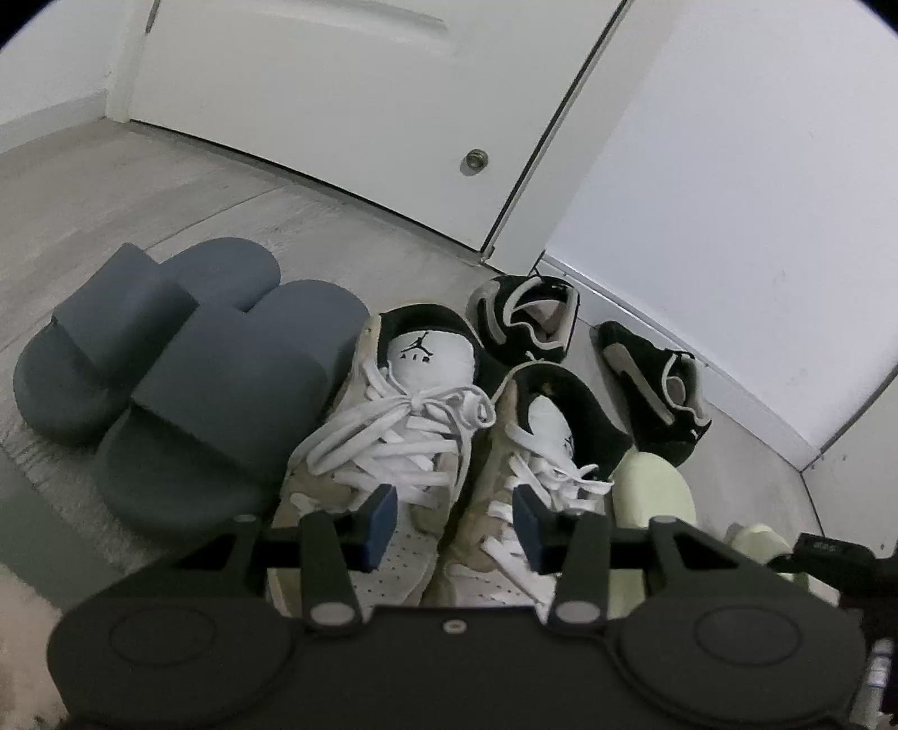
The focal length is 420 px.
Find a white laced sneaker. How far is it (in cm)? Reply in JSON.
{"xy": [409, 409], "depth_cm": 22.8}
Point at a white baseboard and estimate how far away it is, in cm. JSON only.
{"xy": [600, 305], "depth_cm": 60.9}
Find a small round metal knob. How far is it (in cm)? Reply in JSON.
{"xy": [475, 160], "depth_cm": 52.7}
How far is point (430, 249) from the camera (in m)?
0.586
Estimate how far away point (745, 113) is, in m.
0.388
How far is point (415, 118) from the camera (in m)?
0.504
